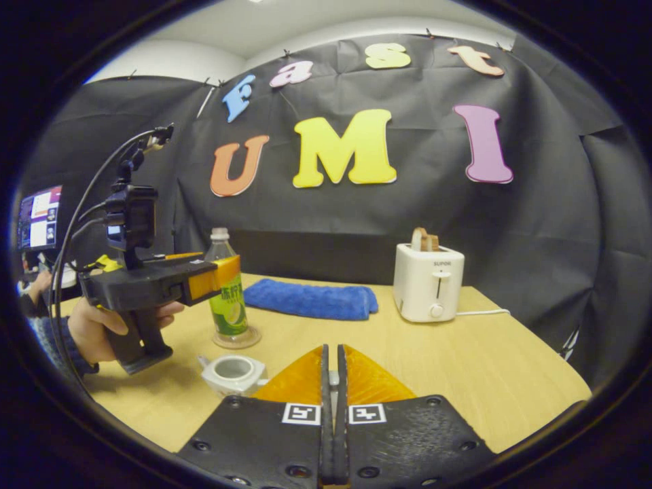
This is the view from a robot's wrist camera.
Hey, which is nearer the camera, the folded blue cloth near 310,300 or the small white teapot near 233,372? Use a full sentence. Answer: When the folded blue cloth near 310,300 and the small white teapot near 233,372 are compared by distance to the camera, the closer is the small white teapot.
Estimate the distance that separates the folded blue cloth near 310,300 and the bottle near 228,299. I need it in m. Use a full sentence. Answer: distance from the folded blue cloth near 310,300 to the bottle near 228,299 is roughly 0.245 m
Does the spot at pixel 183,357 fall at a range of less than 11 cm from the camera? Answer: no
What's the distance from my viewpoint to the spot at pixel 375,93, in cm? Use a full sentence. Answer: From the viewpoint of this photo, the spot at pixel 375,93 is 59.5 cm away.
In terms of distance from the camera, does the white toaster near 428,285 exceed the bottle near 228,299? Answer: yes
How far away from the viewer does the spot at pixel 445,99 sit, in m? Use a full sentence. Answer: Relative to the camera, the spot at pixel 445,99 sits at a depth of 0.488 m.
